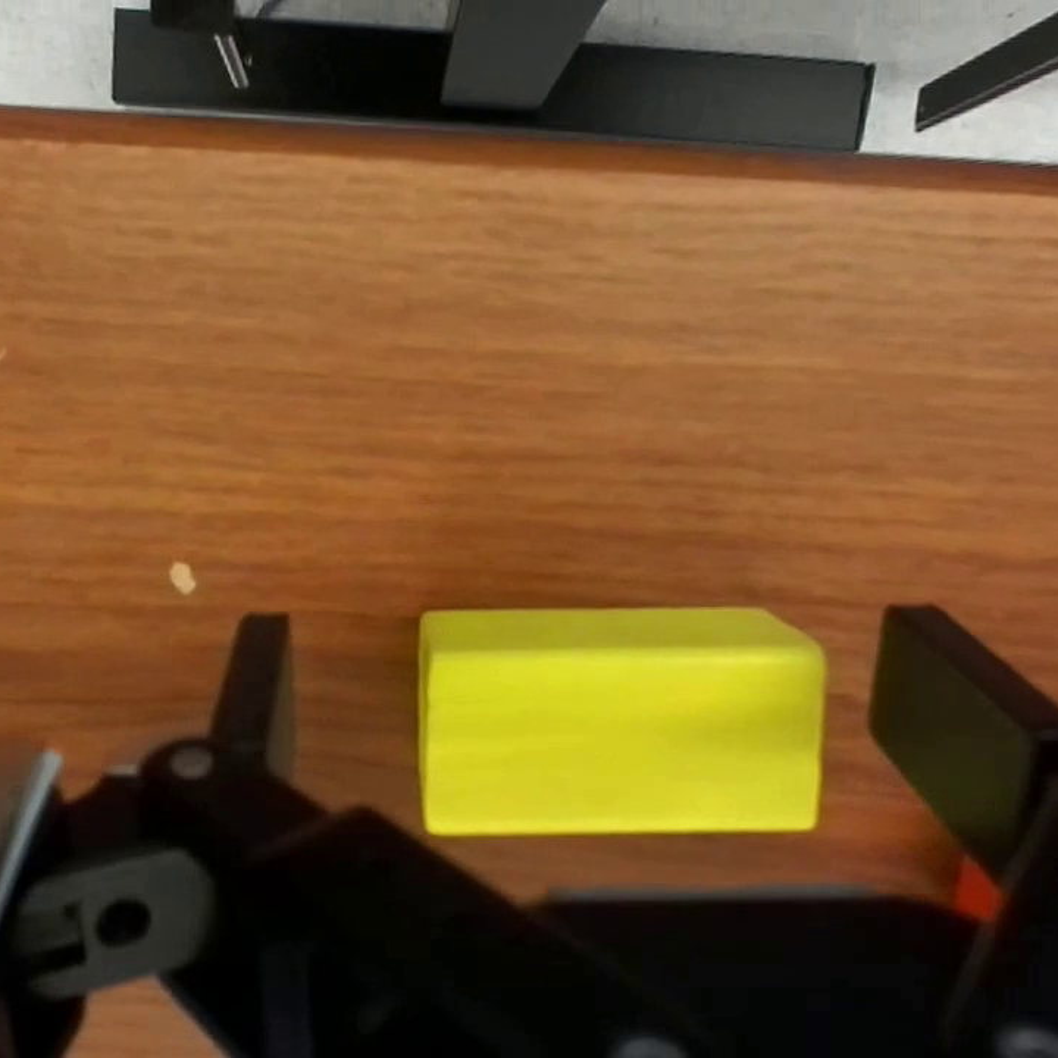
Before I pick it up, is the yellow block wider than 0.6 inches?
Yes.
